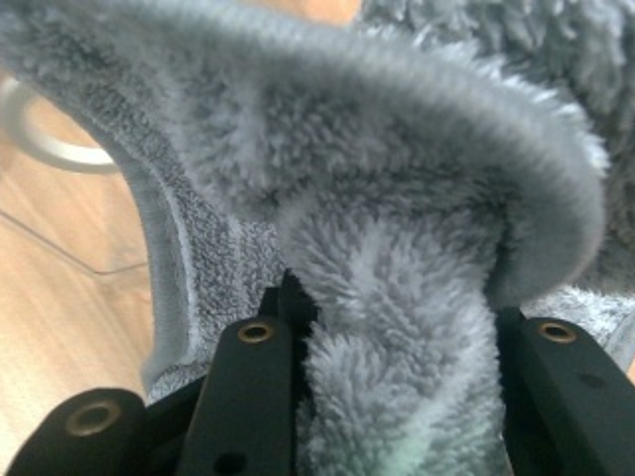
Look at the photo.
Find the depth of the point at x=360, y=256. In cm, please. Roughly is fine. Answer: About 7 cm.
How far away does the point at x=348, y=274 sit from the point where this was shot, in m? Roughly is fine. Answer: About 0.07 m.
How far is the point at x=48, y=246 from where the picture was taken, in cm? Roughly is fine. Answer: About 24 cm.
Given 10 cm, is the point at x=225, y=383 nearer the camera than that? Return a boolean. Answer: True
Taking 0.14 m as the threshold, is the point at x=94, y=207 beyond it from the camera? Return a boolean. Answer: True
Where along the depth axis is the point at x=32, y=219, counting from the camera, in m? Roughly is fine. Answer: About 0.25 m.
